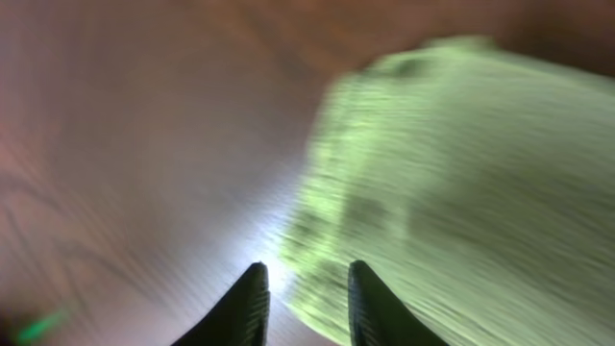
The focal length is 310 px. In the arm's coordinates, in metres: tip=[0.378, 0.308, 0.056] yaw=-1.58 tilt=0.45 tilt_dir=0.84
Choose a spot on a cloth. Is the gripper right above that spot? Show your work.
Cloth: pixel (457, 188)
Spot straight below the gripper: (349, 224)
Offset right in the image ≈ 0.048 m
Offset up in the image ≈ 0.021 m
Image right, in the arm's axes = (cos(yaw), sin(yaw)) = (cos(-1.58), sin(-1.58)) = (-0.009, -1.000)
Image up, in the arm's axes = (-sin(yaw), cos(yaw)) = (1.000, -0.009)
Move = offset right * image right + offset up * image up = 0.048 * (-0.009, -1.000) + 0.021 * (1.000, -0.009) = (0.021, -0.048) m
Target = tip + move = (0.378, 0.308) + (0.021, -0.048) = (0.399, 0.260) m
Distance to move = sqrt(0.021^2 + (-0.048)^2) = 0.052 m
Lined up (within 0.02 m)? 0.052 >= 0.02, so no
